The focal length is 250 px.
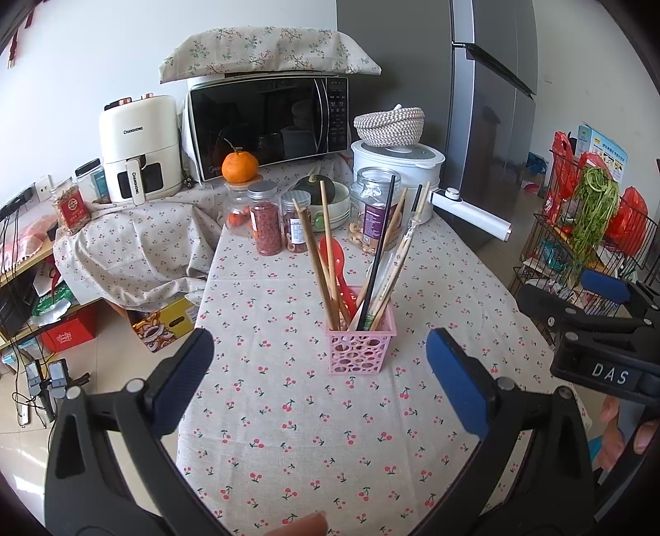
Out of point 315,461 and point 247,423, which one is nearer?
point 315,461

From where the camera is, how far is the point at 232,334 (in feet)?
1.210

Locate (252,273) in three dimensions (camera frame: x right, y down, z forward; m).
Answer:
(-0.128, 0.028, 0.477)

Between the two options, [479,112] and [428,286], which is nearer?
[428,286]

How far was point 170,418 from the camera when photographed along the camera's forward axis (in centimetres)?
6.4

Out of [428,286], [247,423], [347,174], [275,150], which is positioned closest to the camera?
[247,423]

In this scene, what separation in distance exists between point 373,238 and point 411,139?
254 millimetres

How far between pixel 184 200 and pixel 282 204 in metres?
0.313

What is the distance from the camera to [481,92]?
47.6 cm

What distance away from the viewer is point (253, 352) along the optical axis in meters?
0.343

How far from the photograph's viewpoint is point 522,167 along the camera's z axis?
0.909 metres

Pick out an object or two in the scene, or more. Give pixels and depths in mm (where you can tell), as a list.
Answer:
- red spoon (338, 268): 303 mm
- chopsticks (314, 253)
- counter (289, 433): 247 mm
- black stick (378, 256)
- pink holder (360, 351): 277 mm

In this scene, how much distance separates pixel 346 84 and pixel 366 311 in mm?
654

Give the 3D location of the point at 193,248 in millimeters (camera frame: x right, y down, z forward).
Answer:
(-341, -30, 632)

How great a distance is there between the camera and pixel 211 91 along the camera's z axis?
45.5cm

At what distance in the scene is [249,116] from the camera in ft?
1.781

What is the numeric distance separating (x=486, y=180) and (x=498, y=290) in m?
0.514

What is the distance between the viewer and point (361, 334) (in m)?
0.252
